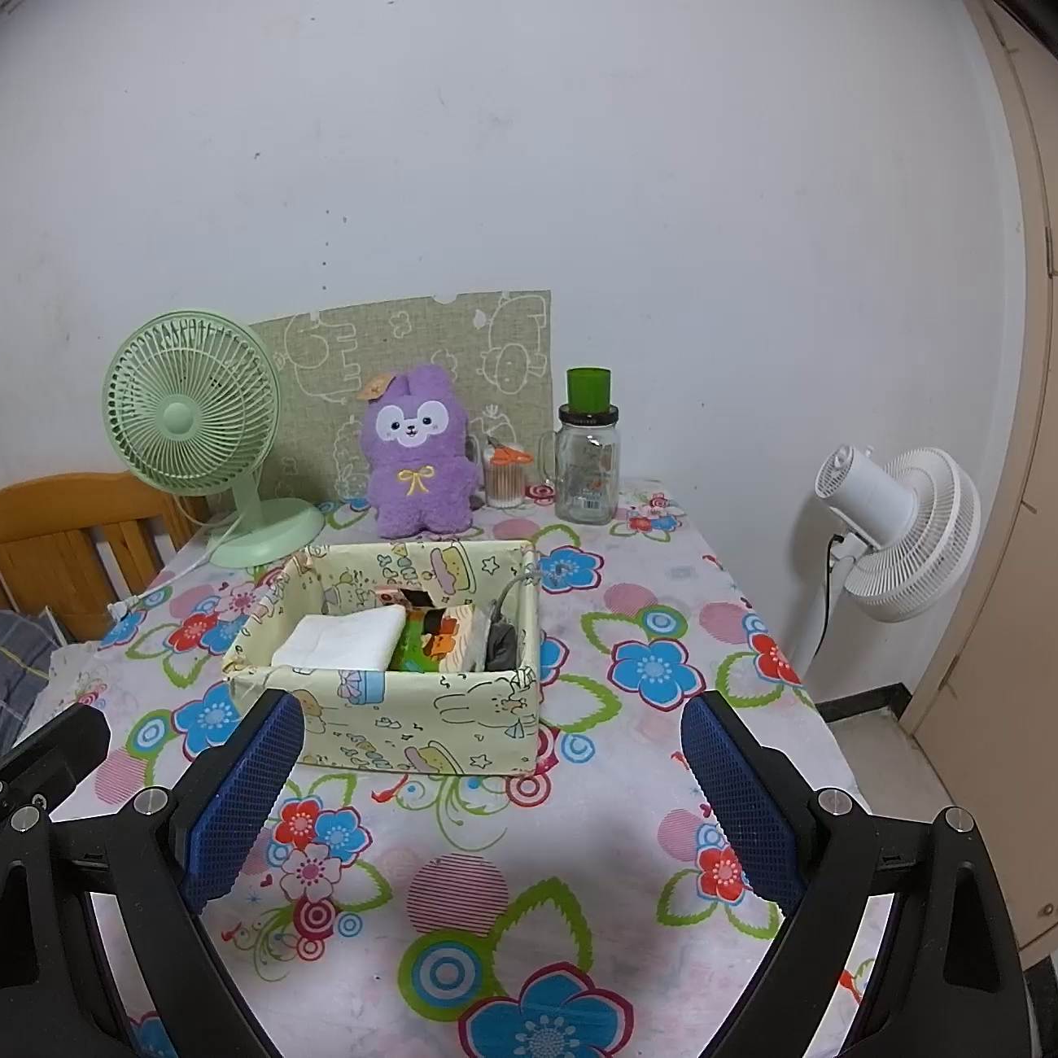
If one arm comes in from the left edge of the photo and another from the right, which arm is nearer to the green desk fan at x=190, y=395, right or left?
left
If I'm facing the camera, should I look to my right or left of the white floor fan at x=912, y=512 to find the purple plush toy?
right
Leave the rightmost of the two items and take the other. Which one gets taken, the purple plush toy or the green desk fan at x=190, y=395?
the green desk fan
